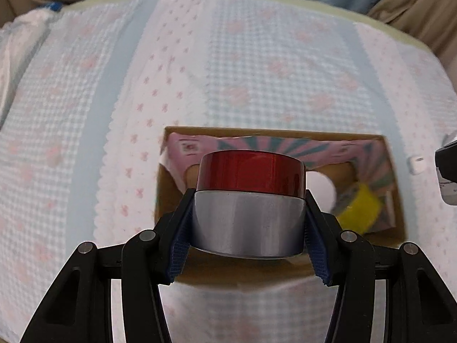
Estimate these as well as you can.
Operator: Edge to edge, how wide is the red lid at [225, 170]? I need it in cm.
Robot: 1.6 cm
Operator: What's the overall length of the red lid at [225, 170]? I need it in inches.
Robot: 1.8 in
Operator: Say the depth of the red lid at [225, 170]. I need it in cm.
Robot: 8.5 cm
